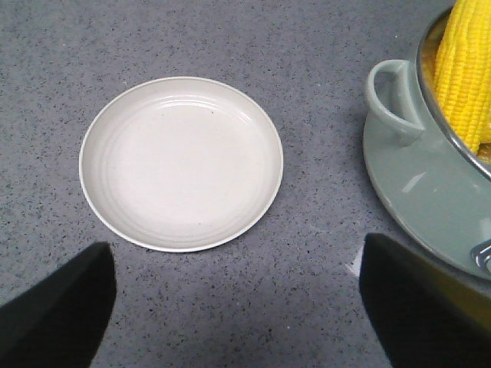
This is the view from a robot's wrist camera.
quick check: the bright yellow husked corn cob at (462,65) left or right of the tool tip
Right
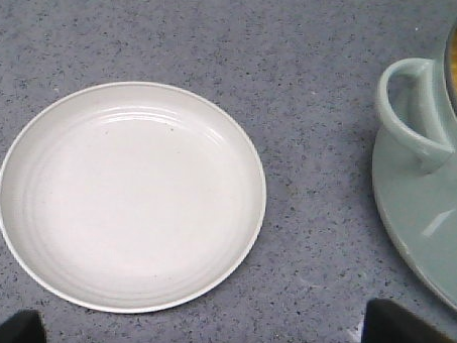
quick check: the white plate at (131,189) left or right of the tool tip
Left
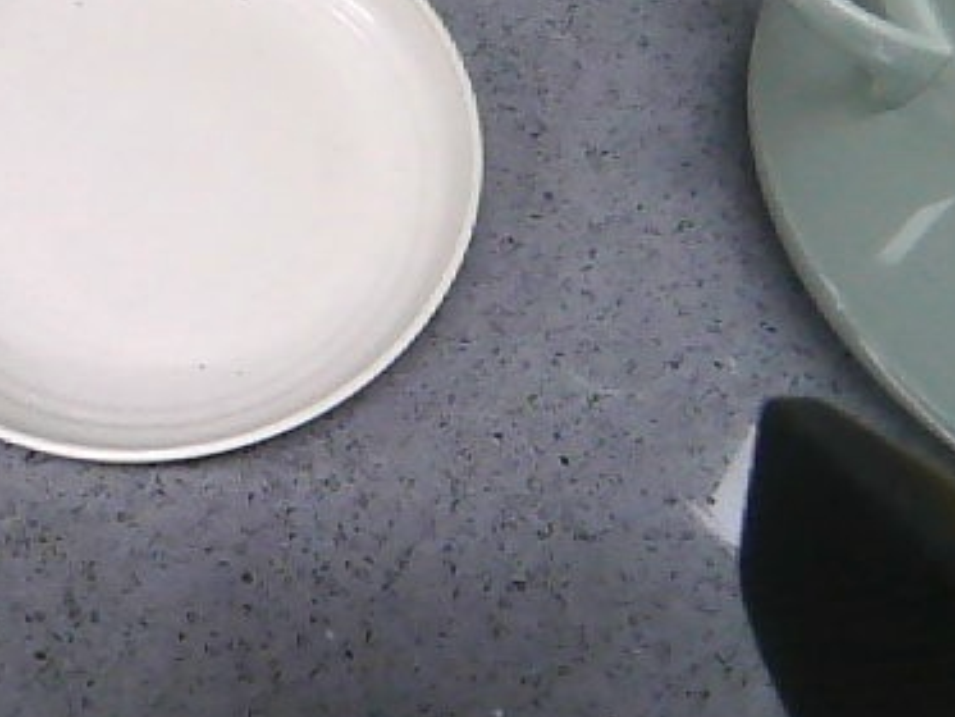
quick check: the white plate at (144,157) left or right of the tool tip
Left
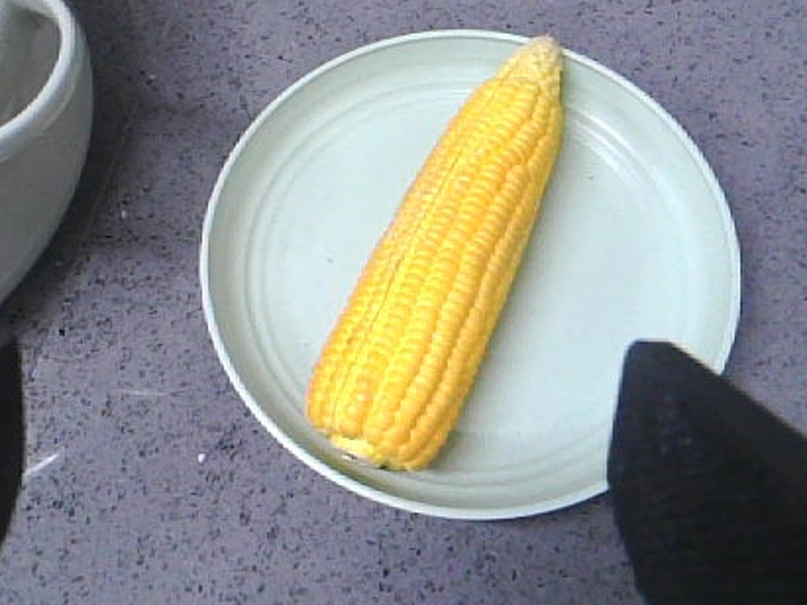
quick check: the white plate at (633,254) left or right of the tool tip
Right
